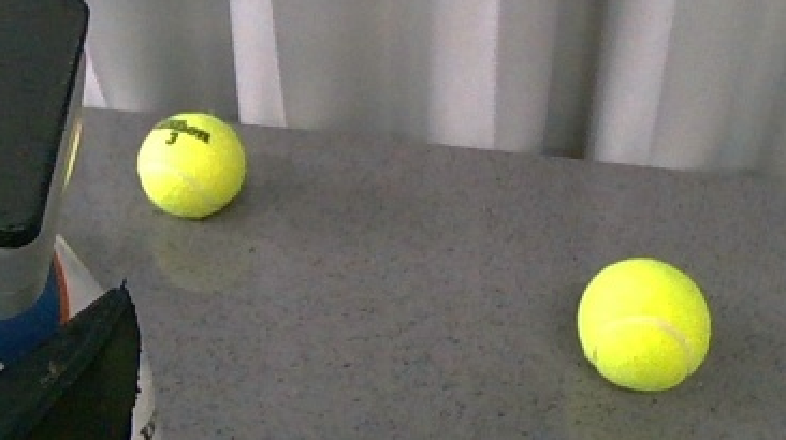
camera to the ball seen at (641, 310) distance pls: approximately 16.8 inches
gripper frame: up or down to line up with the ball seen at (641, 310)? down
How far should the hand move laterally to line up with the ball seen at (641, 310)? right 4.2 inches
